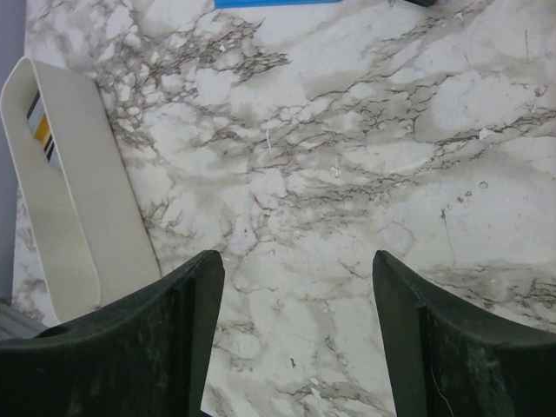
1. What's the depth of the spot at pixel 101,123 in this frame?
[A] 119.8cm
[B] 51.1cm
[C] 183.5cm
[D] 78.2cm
[B] 51.1cm
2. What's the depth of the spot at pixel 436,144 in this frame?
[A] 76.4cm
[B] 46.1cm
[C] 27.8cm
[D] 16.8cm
[C] 27.8cm
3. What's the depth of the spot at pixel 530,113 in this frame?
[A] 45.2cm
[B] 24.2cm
[B] 24.2cm
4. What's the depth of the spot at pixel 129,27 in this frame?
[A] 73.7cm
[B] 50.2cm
[B] 50.2cm
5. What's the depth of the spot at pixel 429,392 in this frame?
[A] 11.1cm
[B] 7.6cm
[B] 7.6cm
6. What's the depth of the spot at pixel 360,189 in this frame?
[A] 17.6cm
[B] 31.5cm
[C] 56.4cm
[B] 31.5cm
